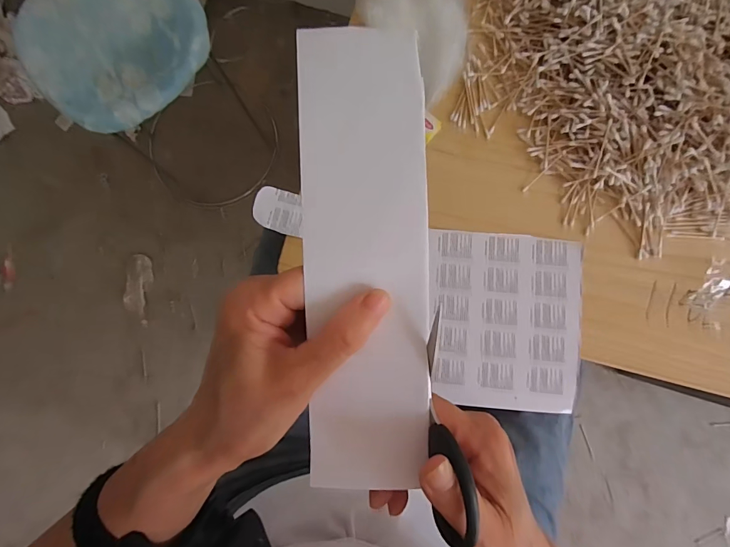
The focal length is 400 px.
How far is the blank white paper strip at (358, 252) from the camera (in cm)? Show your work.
Opposite edges: (355, 25), (370, 490)
Actual size ≈ 22.2 cm
Apparent size = √((370 − 355)² + (490 − 25)²) = 465 px
Depth = focal length × actual size / apparent size = 400 × 22.2 / 465 = 19.1 cm
